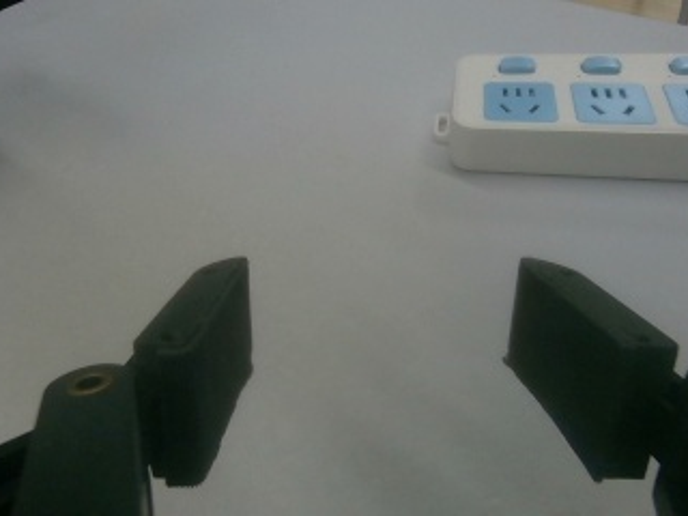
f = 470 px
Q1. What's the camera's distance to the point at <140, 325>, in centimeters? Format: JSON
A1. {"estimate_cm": 20.3}

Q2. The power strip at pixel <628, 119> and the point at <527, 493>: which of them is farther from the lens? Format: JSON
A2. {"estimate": "power strip at pixel <628, 119>"}

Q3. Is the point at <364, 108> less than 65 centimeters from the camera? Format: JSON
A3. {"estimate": true}

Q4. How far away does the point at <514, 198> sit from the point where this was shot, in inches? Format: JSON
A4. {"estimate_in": 9.1}

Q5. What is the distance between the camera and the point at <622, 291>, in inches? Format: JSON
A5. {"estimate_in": 7.6}

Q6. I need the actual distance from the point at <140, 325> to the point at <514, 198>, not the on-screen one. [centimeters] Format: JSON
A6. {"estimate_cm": 18.5}

